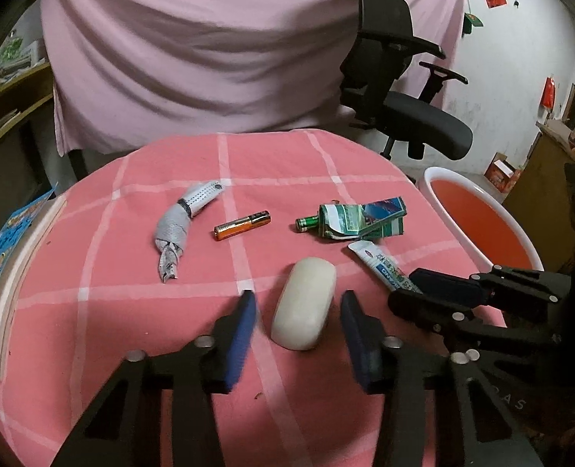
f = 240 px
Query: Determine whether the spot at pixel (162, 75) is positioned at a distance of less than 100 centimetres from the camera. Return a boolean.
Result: true
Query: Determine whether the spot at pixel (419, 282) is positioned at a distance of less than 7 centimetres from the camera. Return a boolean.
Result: false
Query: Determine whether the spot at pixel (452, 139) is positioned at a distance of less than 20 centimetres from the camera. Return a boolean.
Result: false
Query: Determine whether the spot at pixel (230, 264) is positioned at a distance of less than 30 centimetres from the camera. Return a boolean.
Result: true
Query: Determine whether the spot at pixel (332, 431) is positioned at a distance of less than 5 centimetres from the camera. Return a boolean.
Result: false
